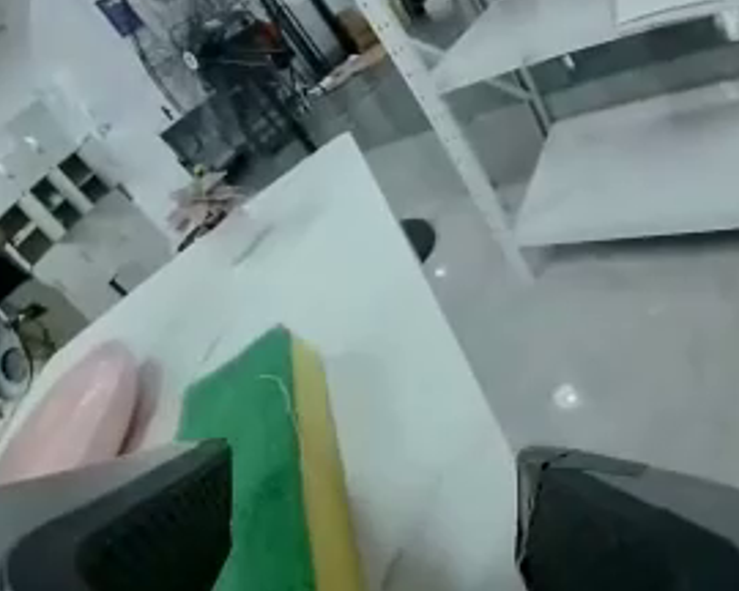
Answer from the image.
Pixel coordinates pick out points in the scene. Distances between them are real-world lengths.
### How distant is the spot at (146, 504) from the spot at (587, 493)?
7.3 cm.

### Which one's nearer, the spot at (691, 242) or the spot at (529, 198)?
The spot at (691, 242).

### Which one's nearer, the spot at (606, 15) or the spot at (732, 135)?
The spot at (606, 15).

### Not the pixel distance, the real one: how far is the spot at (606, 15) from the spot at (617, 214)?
48.7 cm.

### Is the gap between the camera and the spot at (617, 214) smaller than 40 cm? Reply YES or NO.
NO.

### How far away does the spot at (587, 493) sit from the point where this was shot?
6.3 cm.

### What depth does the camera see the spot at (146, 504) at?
6.0 cm.

